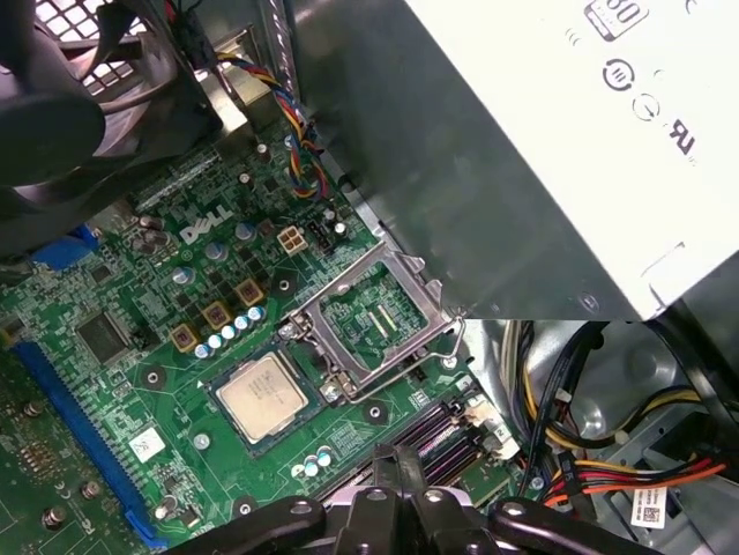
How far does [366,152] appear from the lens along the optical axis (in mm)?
177

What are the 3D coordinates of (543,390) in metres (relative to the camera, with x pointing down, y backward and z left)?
(0.054, -0.232, -0.088)

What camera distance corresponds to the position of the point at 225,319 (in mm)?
213

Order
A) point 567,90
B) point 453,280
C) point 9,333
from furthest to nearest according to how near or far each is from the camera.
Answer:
point 9,333, point 453,280, point 567,90

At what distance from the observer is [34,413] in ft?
0.604

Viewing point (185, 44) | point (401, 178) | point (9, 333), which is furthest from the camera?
point (9, 333)

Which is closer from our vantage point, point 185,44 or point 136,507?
point 185,44

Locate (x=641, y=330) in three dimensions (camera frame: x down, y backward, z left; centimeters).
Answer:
(2.5, -24.3, -14.5)

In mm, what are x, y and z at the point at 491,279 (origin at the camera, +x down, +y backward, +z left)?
(-1, -145, -39)

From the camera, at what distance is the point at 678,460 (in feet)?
0.720

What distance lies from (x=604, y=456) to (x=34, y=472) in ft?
0.835

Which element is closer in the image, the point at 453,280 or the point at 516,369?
the point at 453,280

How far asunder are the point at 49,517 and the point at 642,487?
0.734ft

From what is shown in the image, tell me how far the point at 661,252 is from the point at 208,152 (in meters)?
0.202

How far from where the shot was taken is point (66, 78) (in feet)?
0.390

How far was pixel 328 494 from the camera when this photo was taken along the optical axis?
21.3 centimetres

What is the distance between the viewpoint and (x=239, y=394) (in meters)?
0.210

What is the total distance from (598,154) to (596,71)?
1.7 cm

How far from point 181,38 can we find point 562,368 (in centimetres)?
19.9

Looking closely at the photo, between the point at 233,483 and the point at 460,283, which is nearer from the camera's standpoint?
the point at 460,283

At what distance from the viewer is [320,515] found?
100 mm

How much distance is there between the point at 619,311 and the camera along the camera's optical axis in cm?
9.0

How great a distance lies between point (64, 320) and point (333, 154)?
152mm
